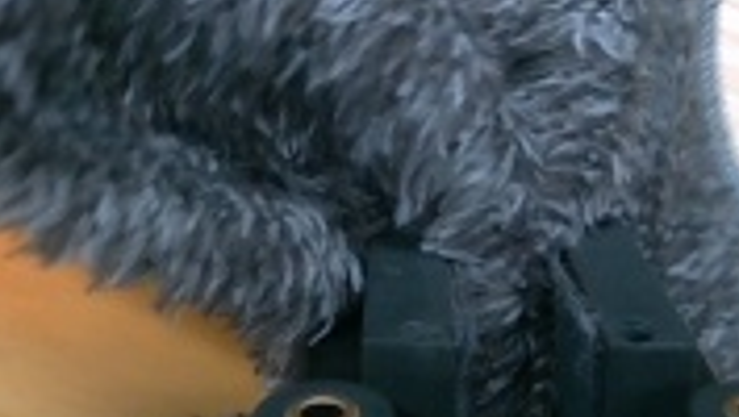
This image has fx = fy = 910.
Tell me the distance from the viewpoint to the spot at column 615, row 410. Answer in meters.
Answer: It's roughly 0.076 meters from the lens.
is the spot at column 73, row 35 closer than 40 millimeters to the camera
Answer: No.
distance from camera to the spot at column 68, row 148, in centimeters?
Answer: Close to 8.5 centimeters.
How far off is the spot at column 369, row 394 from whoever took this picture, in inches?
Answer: Its depth is about 2.8 inches.
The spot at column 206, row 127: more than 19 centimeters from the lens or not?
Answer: No.
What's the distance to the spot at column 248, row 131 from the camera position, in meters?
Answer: It's roughly 0.092 meters from the lens.
